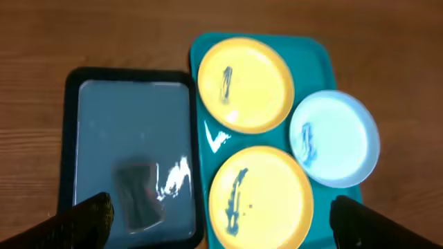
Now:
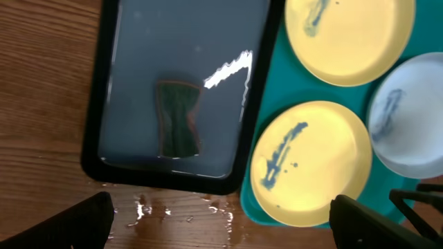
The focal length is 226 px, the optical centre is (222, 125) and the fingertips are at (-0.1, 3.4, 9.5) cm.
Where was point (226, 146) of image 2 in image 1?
[184, 206]
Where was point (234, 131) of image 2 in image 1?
[187, 191]
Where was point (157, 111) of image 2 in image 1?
[119, 193]
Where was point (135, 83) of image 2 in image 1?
[96, 175]
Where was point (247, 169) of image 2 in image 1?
[208, 222]
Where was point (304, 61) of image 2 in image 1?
[227, 123]
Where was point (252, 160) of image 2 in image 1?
[211, 213]
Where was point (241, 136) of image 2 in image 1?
[195, 194]
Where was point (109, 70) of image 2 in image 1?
[74, 170]
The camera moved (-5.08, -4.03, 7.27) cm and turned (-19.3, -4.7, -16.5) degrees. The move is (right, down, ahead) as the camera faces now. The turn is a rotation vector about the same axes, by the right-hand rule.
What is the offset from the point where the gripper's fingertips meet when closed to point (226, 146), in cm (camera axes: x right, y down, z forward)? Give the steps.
Match in image 1: (184, 206)
Lens distortion: small
Without the rotation = (184, 206) rotated by (19.3, 4.7, 16.5) degrees = (195, 117)
Shift in x = 195 - 226 = -31 px
Pixels from centre = 195 - 222 = -27 px
Depth = (focal length * move right - pixels from centre * move ahead) / shift = (226 * (-5.08) - (-27) * 7.27) / (-31) = (-1148.08 - (-196.29)) / (-31) = -951.79 / (-31) = 30.7 cm
Right of the camera = (x - centre x) * depth / focal length = (226 - 222) * 30.7 / 226 = 0.5 cm
Down from the camera = (y - centre y) * depth / focal length = (146 - 125) * 30.7 / 226 = 2.9 cm
Offset = (right, down, depth) - fingertips = (0.5, 2.9, 30.7) - (-0.1, 3.4, 9.5) = (0.6, -0.5, 21.2) cm
Would the fingertips close on that exact spot? no
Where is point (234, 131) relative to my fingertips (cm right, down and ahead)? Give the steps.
Match in image 1: (187, 191)
Lens distortion: small
Without the rotation = (187, 191) rotated by (19.3, 4.7, 16.5) degrees = (201, 104)
Shift in x = 201 - 234 = -33 px
Pixels from centre = 201 - 222 = -21 px
Depth = (focal length * move right - pixels from centre * move ahead) / shift = (226 * (-5.08) - (-21) * 7.27) / (-33) = (-1148.08 - (-152.67)) / (-33) = -995.41 / (-33) = 30.2 cm
Right of the camera = (x - centre x) * depth / focal length = (234 - 222) * 30.2 / 226 = 1.6 cm
Down from the camera = (y - centre y) * depth / focal length = (131 - 125) * 30.2 / 226 = 0.8 cm
Offset = (right, down, depth) - fingertips = (1.6, 0.8, 30.2) - (-0.1, 3.4, 9.5) = (1.7, -2.6, 20.7) cm
Would the fingertips close on that exact spot? no
